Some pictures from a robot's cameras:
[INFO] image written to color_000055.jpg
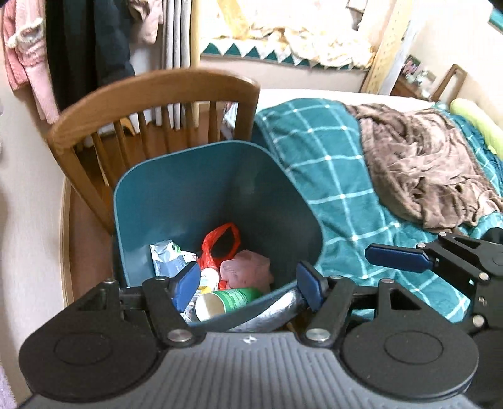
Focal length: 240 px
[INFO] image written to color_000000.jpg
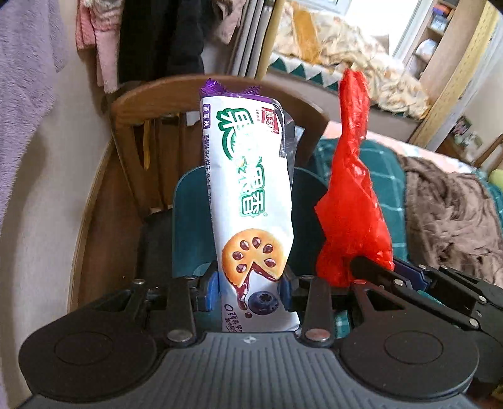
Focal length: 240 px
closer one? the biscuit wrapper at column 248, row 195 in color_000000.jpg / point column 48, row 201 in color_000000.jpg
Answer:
biscuit wrapper at column 248, row 195 in color_000000.jpg
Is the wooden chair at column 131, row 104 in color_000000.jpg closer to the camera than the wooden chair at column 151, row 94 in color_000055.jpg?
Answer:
Yes
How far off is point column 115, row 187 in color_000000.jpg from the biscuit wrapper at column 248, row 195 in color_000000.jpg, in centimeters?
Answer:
121.0
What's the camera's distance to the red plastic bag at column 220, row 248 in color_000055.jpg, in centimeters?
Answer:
48.2
